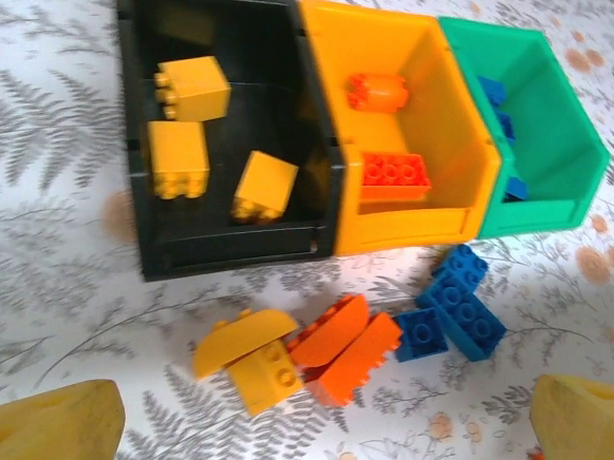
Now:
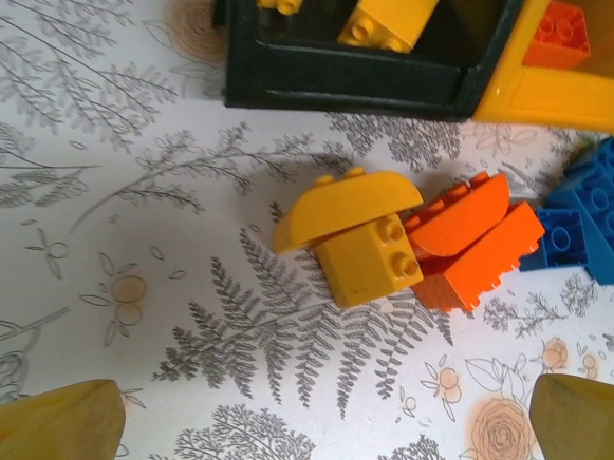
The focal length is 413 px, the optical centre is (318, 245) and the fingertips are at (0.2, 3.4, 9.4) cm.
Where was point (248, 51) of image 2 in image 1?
[153, 246]
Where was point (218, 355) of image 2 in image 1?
out of view
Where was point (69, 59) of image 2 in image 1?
[31, 261]
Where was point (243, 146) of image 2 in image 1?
[164, 301]
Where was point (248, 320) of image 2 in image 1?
[175, 438]
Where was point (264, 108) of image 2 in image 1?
[175, 276]
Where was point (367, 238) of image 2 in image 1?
[256, 362]
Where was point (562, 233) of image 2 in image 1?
[423, 328]
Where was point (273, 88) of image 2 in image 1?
[176, 266]
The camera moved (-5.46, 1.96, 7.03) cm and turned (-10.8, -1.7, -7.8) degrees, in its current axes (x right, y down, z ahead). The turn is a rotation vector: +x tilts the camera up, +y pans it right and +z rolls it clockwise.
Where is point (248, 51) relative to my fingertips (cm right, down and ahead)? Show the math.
In image 1: (153, 246)
Lens distortion: small
Corrected for the turn = (153, 246) rotated by (10.8, 1.7, 7.8) degrees = (170, 146)
Disparity in y = 146 - 51 = 95 px
Pixels from centre = 146 - 245 = -99 px
Depth = (focal length × move down - pixels from centre × move ahead) / disparity = (413 × 1.96 - (-99) × 7.03) / 95 = (809.48 - (-695.97)) / 95 = 1505.45 / 95 = 15.8 cm
Right of the camera = (x - centre x) × depth / focal length = (248 - 318) × 15.8 / 413 = -2.7 cm
Down from the camera = (y - centre y) × depth / focal length = (51 - 245) × 15.8 / 413 = -7.4 cm
Offset = (right, down, depth) - fingertips = (-2.7, -7.4, 15.8) - (0.2, 3.4, 9.4) = (-2.9, -10.8, 6.4) cm
Between the fingers? no
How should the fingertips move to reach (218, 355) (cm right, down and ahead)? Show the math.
In image 1: out of view, so can't triangulate
Estimated depth ≈ 17.3 cm
Right of the camera = (x - centre x) × depth / focal length = (218 - 318) × 17.3 / 413 = -4.2 cm
Down from the camera = (y - centre y) × depth / focal length = (355 - 245) × 17.3 / 413 = 4.6 cm
Offset = (right, down, depth) - fingertips = (-4.2, 4.6, 17.3) - (0.2, 3.4, 9.4) = (-4.4, 1.2, 7.9) cm
Between the fingers? no
